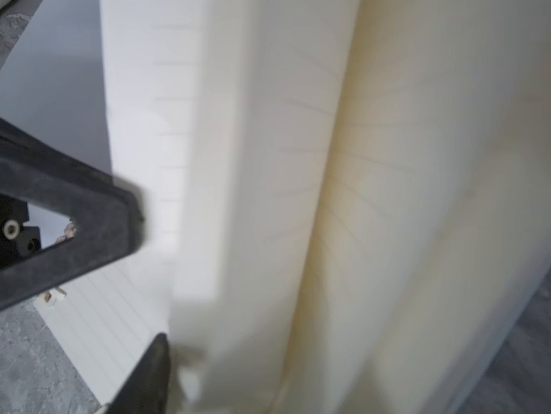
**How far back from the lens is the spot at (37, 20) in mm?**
203 mm.

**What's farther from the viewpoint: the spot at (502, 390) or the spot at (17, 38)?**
The spot at (17, 38).

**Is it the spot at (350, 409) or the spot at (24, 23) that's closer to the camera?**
The spot at (350, 409).

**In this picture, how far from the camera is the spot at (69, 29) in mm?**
193 mm.

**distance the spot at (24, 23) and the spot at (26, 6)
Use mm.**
18 mm.

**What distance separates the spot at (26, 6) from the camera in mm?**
210 mm.

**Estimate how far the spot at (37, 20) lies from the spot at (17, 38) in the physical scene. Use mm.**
25 mm.

